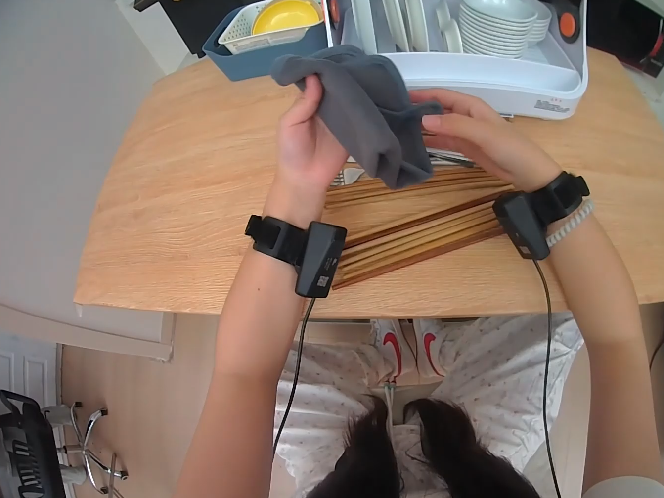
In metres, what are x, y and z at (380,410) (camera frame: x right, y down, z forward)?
(0.080, 0.286, 0.480)

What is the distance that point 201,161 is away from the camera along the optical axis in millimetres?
453

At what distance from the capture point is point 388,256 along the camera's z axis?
316 mm

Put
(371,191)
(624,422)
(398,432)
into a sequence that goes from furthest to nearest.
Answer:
(398,432) > (371,191) > (624,422)

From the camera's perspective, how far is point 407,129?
272mm

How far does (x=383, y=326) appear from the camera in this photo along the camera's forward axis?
0.821 metres

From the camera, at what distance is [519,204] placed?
22.5 cm

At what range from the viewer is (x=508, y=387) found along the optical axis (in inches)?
15.29

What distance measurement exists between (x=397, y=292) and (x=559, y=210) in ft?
0.597

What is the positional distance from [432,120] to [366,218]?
143mm

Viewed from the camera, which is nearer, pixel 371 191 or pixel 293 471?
pixel 371 191

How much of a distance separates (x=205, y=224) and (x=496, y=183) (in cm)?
38.7

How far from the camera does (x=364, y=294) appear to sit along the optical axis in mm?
311

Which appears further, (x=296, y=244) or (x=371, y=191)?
(x=371, y=191)

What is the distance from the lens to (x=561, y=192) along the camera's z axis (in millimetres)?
210

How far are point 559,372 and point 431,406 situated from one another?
0.232 metres

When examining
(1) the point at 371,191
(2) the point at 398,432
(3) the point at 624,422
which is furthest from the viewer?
(2) the point at 398,432

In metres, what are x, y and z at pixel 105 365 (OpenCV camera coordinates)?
(-1.400, 0.648, 1.358)

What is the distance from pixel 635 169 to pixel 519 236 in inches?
11.94

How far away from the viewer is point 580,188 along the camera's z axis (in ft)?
0.687

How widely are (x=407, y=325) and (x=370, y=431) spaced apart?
1.518 feet

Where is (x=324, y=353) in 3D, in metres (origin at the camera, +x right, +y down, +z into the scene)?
(-0.022, 0.256, 0.720)
